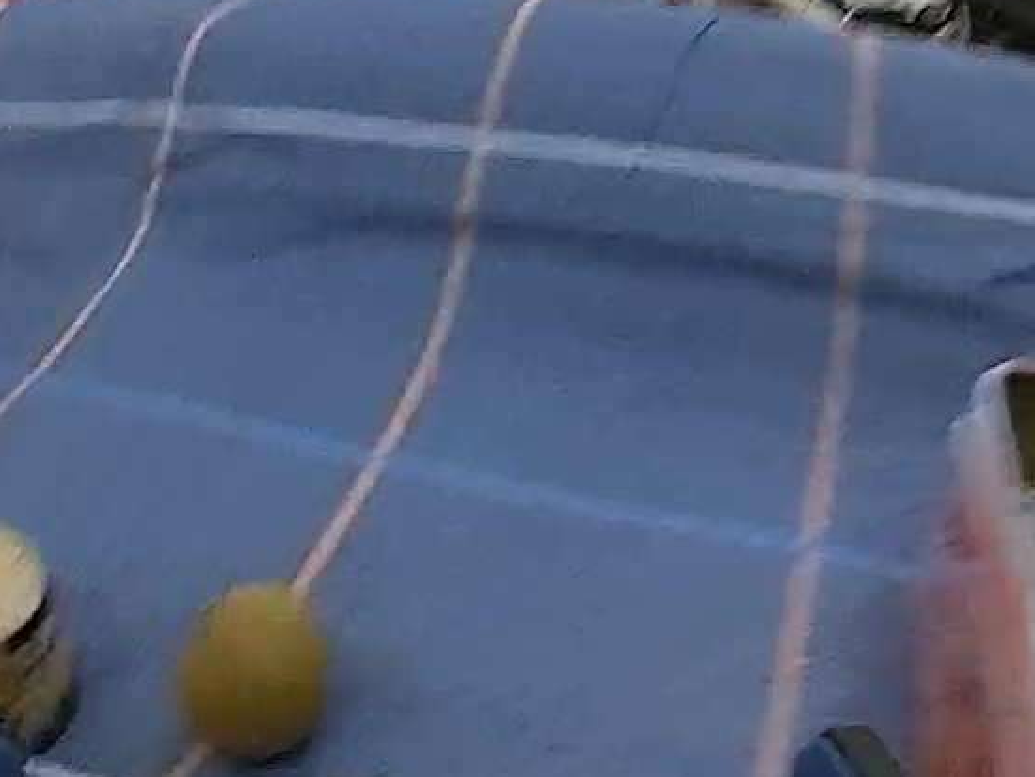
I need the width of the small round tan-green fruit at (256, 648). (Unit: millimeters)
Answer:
24 mm.
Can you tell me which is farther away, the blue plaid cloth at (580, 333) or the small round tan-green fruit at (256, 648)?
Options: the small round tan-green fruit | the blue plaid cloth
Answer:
the blue plaid cloth
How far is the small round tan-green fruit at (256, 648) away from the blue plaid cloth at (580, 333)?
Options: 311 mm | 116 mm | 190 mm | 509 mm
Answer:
116 mm
